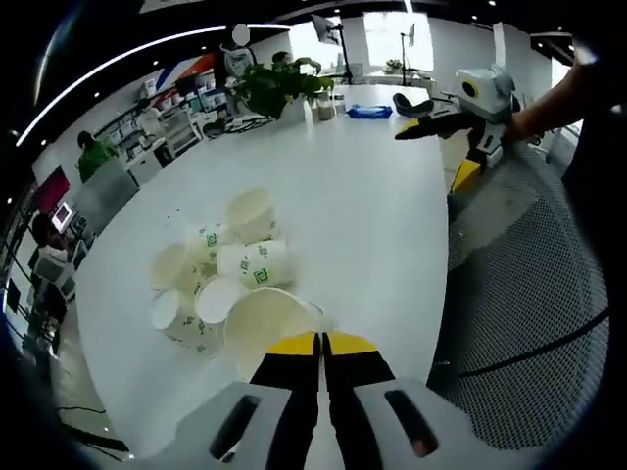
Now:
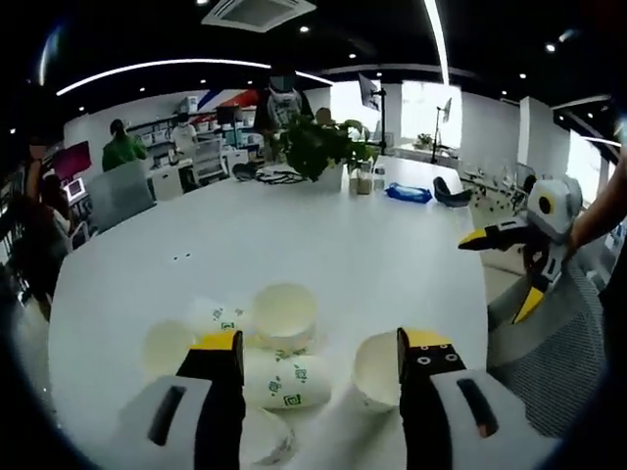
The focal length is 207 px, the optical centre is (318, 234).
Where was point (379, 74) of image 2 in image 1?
[337, 11]
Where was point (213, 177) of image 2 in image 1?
[187, 146]
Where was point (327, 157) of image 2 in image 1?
[285, 94]
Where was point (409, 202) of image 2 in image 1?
[372, 119]
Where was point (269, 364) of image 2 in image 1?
[239, 249]
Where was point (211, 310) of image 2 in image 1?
[197, 230]
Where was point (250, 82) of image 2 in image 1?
[203, 48]
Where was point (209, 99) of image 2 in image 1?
[165, 76]
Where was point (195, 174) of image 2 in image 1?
[171, 149]
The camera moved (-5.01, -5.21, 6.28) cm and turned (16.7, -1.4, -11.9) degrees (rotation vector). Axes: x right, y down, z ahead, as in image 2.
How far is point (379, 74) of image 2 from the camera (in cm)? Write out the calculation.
Match in image 1: (337, 11)
Lens distortion: too large to triangulate
Estimated depth ≈ 410.5 cm
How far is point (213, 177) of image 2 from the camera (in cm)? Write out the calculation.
Match in image 1: (187, 146)
Lens distortion: too large to triangulate
Estimated depth ≈ 258.0 cm
